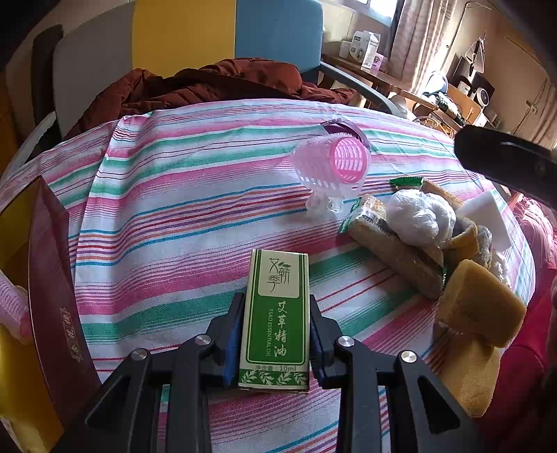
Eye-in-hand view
Q: Okay, the spot at (352, 322) versus the spot at (231, 236): which one's closer to the camera?
A: The spot at (352, 322).
Q: So how far away from us is the spot at (146, 304) in this picture, in cm?
A: About 11.1 cm.
Q: distance from the spot at (100, 315) to the spot at (219, 312), in cm?
A: About 8.9 cm.
Q: In terms of depth, which comes first from the camera: the spot at (161, 342) or the spot at (425, 230)?
A: The spot at (161, 342).
Q: Find the depth of the spot at (100, 315). I need it in cm.
A: About 10.5 cm.
Q: Under 9 cm from the camera, the spot at (219, 312)?
A: Nope.
